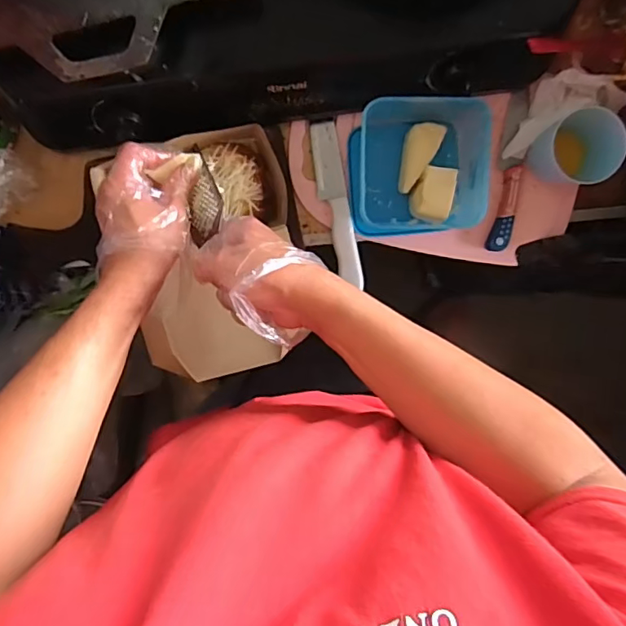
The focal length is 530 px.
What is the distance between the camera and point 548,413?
0.358 m

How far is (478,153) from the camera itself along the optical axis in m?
0.550

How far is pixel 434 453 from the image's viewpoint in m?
0.364

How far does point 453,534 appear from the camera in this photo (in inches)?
10.70

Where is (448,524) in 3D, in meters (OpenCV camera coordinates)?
(0.071, 0.111, 0.280)

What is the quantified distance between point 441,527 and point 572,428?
0.450ft

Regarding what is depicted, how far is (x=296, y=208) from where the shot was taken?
63.7 cm

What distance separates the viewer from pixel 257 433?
374mm

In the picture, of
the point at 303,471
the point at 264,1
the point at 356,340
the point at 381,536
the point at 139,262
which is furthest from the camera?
the point at 264,1

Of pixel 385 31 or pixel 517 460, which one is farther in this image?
pixel 385 31

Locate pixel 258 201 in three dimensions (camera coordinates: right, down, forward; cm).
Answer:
(-5.9, -12.2, 58.4)

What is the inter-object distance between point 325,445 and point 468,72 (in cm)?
43.3

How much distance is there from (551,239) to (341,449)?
42.2 cm

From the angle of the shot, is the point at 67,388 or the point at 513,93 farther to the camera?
the point at 513,93

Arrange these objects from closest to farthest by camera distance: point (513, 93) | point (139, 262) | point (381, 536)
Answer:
point (381, 536) < point (139, 262) < point (513, 93)

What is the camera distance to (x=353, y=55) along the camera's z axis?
56.0cm

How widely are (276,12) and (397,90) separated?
5.84 inches

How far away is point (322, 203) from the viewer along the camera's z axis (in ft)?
2.068

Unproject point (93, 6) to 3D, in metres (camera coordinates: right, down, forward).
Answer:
(-0.187, -0.261, 0.455)

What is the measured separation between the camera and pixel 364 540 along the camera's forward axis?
28.1cm

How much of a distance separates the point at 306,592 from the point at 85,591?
10.7 cm

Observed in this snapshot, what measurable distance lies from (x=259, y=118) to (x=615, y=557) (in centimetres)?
50.1
